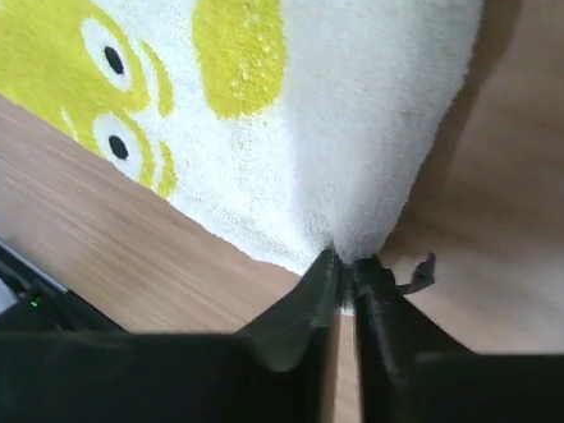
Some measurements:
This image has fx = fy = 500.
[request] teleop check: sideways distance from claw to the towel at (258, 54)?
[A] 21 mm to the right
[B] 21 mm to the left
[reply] B
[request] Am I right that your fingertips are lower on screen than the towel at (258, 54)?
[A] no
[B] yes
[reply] B
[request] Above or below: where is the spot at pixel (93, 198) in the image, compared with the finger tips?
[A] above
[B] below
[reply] A
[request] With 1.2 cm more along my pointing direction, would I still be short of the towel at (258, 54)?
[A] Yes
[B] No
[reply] A
